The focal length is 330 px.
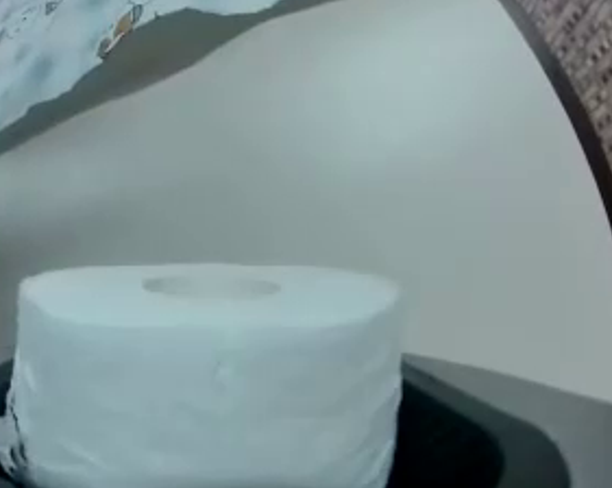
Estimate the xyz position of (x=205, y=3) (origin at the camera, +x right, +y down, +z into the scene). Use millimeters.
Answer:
(-73, -195, 214)

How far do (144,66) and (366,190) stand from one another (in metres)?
0.228

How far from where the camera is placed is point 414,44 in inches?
8.49

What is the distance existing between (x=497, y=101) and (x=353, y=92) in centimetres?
9.8

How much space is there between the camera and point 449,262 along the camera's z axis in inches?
7.79

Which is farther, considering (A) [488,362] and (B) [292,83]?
(B) [292,83]

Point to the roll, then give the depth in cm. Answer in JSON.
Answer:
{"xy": [207, 438], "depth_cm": 5.9}

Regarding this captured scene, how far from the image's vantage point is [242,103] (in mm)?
230

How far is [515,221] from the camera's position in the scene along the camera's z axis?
195 millimetres

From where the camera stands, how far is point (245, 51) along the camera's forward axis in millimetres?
235

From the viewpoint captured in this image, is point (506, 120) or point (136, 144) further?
point (136, 144)

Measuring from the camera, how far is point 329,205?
0.212m

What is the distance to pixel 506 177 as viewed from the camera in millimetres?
198

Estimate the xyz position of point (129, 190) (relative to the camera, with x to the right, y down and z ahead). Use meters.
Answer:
(-0.140, -0.041, 0.235)

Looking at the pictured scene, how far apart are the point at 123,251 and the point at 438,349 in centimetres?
22.6

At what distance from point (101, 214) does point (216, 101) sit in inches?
5.36

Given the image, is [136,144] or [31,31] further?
[31,31]

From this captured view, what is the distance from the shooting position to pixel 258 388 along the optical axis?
63 mm
